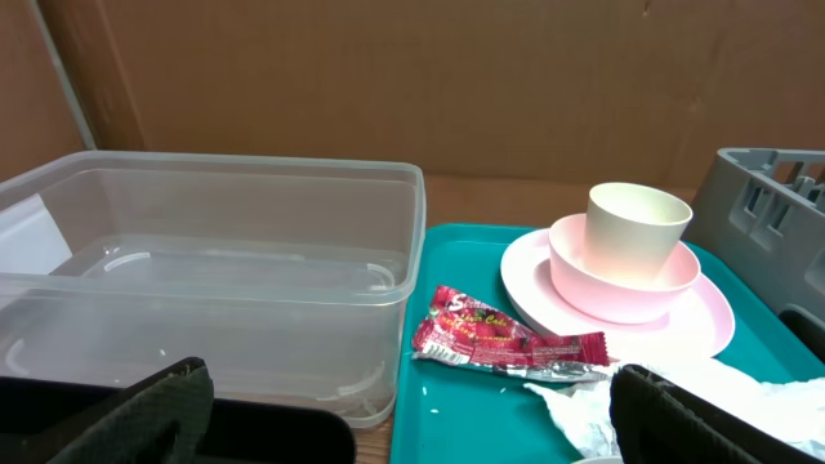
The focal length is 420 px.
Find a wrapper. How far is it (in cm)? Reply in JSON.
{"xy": [503, 342], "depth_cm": 30.3}
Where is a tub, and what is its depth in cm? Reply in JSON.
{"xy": [219, 271], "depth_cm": 39.0}
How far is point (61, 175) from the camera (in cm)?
35.2
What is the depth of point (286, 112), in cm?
60.0
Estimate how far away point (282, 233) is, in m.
0.405
